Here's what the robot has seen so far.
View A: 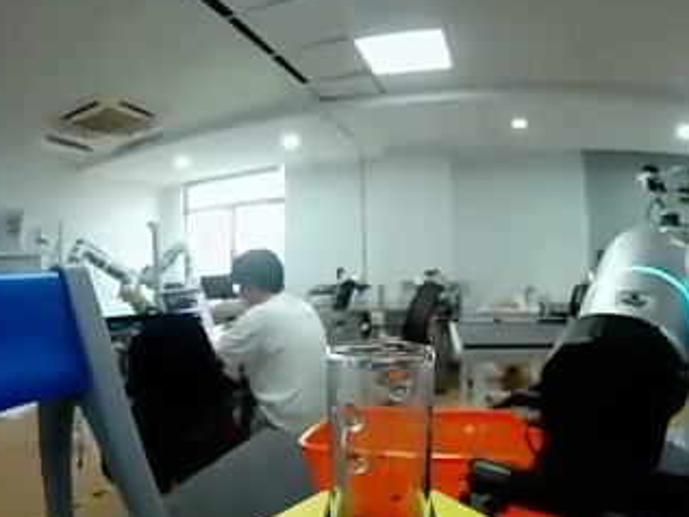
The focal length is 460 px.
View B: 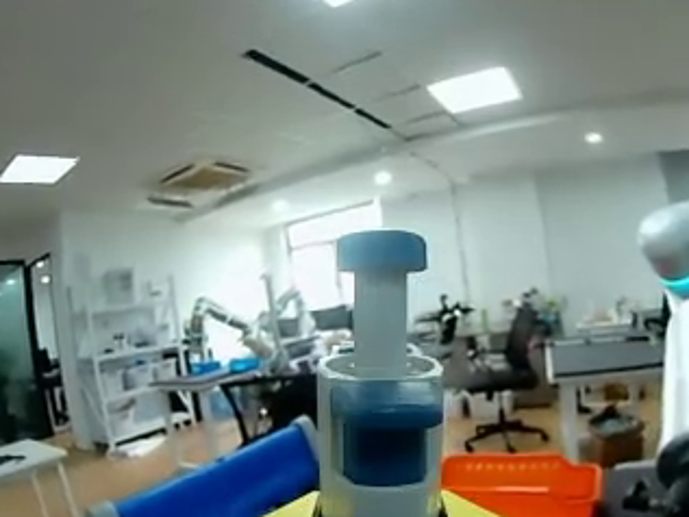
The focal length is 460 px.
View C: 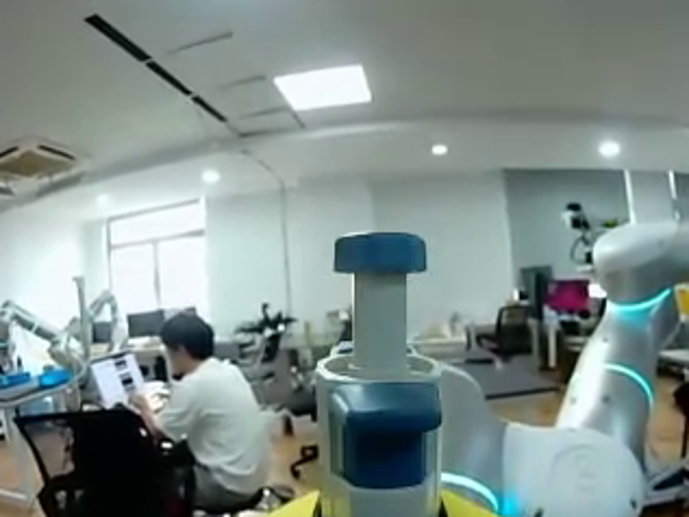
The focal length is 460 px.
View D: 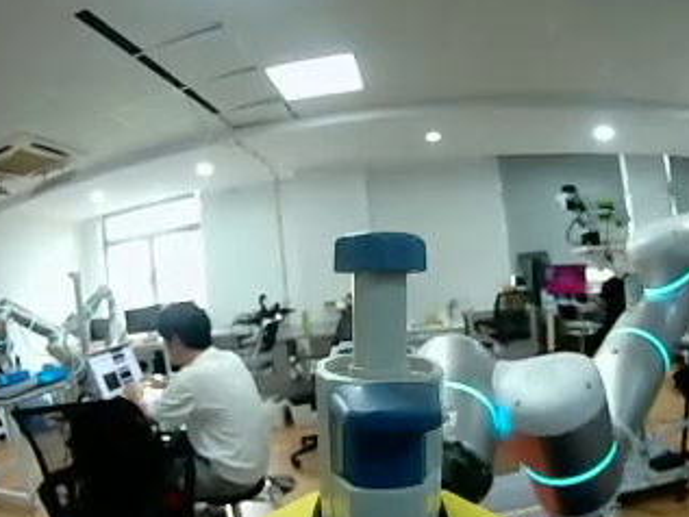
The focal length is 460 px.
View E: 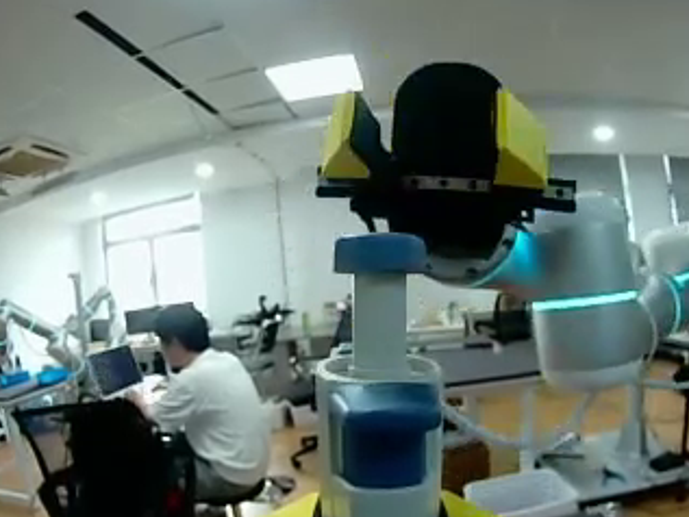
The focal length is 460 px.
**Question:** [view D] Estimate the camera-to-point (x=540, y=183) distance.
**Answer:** 5.19 meters

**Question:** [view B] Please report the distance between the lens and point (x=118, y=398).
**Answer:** 4.10 meters

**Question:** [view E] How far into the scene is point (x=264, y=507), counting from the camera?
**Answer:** 2.23 meters

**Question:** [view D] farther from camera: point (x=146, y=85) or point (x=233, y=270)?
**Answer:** point (x=233, y=270)

